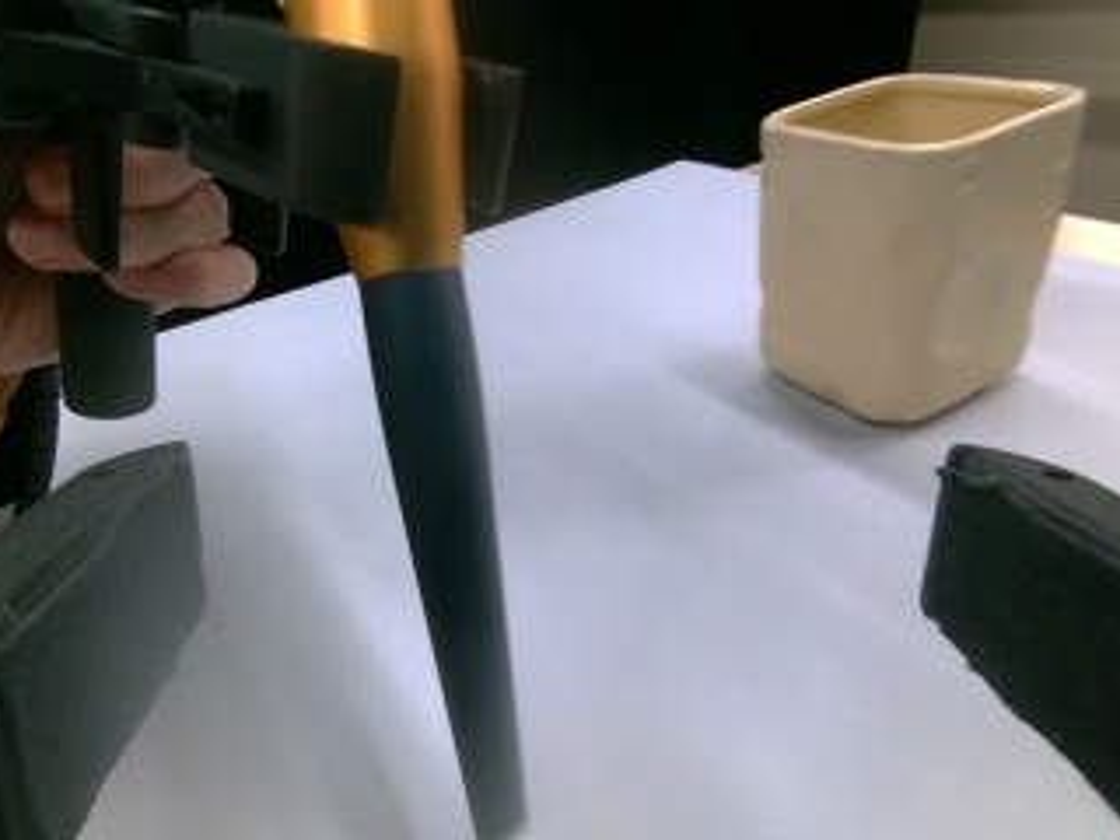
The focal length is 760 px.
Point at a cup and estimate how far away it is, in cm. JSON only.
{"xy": [918, 162], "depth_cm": 23.0}
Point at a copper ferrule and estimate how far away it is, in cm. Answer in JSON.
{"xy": [414, 236], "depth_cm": 11.1}
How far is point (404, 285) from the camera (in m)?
0.11
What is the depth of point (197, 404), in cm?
40.5
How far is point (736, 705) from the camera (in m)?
0.20
